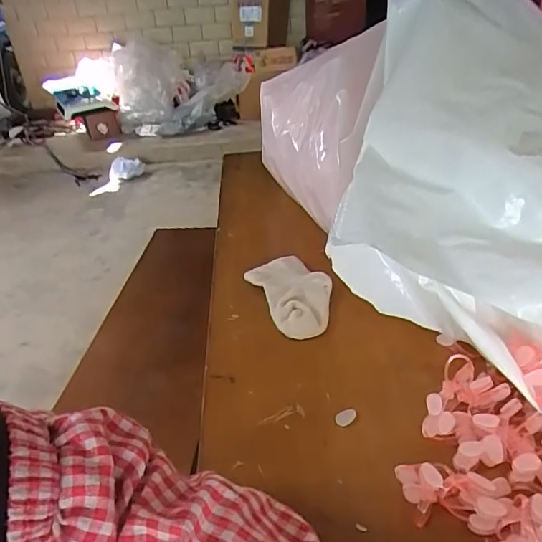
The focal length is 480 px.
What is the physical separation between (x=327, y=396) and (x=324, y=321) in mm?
86

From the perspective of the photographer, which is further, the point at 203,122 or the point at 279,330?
the point at 203,122

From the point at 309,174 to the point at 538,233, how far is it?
269mm

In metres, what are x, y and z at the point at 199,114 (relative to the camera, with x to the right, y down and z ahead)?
(-0.414, -0.909, 2.770)

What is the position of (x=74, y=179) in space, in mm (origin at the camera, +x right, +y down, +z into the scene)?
(-987, -458, 2394)

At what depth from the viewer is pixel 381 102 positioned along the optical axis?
33.9 centimetres

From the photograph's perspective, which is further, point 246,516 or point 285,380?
point 285,380

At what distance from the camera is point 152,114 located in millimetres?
2651

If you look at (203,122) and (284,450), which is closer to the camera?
(284,450)

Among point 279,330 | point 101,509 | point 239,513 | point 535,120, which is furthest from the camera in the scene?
point 279,330

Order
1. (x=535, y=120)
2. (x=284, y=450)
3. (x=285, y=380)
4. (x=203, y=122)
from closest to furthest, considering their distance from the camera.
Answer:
(x=535, y=120) → (x=284, y=450) → (x=285, y=380) → (x=203, y=122)

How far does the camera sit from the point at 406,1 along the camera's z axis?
1.281 ft

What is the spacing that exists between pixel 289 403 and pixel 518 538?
0.170m

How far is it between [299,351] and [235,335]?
0.065 meters

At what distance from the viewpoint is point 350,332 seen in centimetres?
44.1

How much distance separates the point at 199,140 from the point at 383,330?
2.265 m

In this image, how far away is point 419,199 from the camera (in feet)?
0.975

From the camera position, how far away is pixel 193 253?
1071 millimetres

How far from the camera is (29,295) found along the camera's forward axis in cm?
176.2

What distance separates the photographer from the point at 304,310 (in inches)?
17.84

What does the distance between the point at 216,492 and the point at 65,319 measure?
1606 mm

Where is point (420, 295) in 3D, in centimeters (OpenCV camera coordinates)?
(11.8, 1.9, 37.6)

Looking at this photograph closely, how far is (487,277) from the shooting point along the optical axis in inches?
10.62
